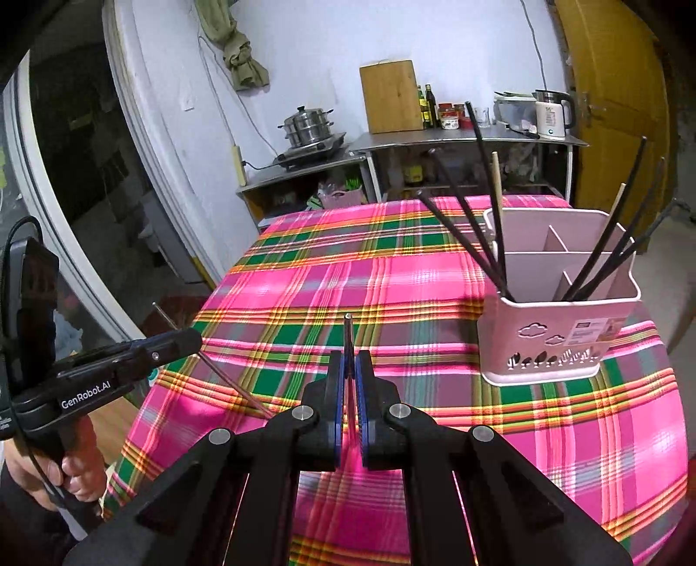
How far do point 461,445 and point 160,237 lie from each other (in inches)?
90.04

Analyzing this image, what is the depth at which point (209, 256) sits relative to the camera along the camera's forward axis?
51.19 inches

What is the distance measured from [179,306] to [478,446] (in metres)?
2.299

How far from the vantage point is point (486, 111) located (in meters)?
1.089

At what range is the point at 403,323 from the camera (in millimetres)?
325

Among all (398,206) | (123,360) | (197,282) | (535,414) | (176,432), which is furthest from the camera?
(197,282)

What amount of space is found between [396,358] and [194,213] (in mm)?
1270

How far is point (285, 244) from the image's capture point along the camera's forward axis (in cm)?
57.9

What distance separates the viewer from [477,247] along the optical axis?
0.391 m

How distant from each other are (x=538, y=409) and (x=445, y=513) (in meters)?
0.229

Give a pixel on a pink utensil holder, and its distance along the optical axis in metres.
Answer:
(561, 331), 0.165 metres

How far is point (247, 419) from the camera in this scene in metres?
0.275

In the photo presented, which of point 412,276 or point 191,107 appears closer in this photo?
point 412,276

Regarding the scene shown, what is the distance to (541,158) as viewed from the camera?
112.2 cm

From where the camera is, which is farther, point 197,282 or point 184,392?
point 197,282

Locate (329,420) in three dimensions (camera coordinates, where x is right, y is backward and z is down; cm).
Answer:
(-0.5, -7.8, 4.0)

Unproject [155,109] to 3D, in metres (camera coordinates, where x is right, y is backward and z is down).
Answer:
(-0.888, -0.777, -0.854)

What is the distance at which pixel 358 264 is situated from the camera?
1.442 ft
